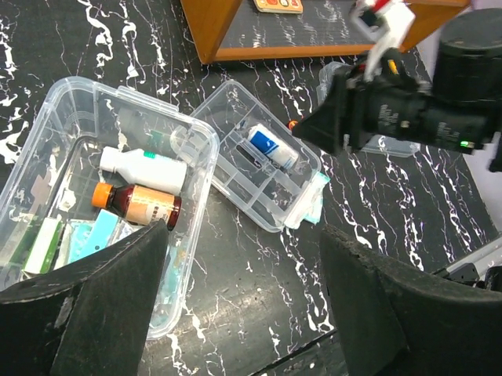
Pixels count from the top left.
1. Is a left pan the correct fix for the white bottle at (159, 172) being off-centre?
yes
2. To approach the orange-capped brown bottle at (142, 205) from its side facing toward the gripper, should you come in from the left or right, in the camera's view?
right
